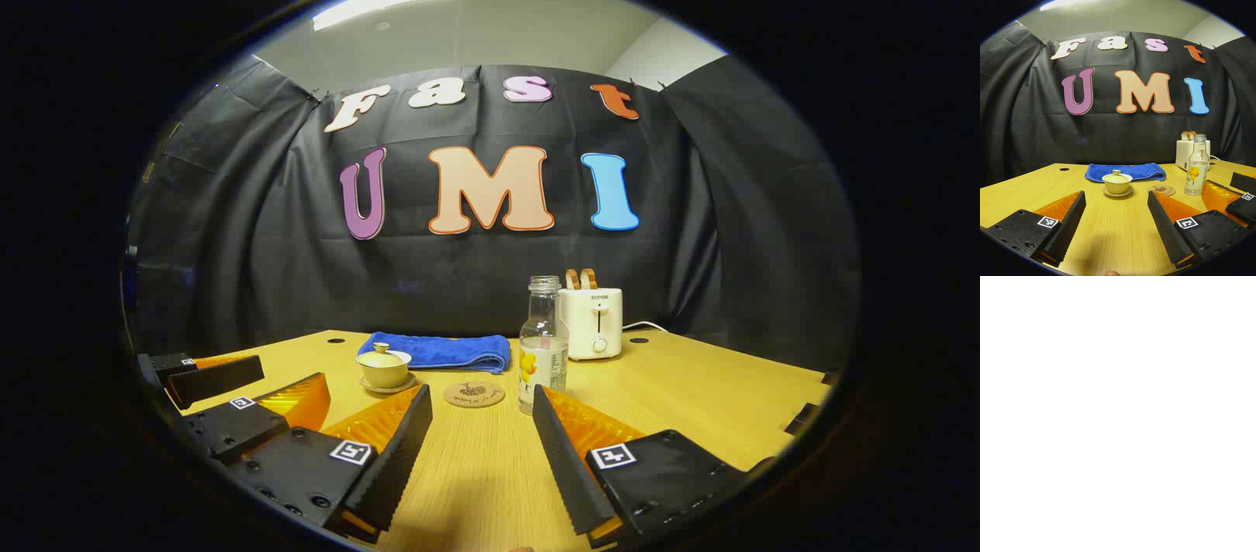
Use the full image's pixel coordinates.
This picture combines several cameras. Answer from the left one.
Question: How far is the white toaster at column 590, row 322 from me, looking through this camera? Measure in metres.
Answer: 0.474 m.

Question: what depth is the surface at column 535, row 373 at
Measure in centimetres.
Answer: 27.5 cm.

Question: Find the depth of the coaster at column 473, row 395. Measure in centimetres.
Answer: 34.3 cm.

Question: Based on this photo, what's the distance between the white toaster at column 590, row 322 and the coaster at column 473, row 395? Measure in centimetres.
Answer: 28.6 cm.

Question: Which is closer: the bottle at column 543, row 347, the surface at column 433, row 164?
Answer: The bottle at column 543, row 347.

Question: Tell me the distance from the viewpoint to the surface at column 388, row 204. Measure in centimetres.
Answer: 73.3 cm.

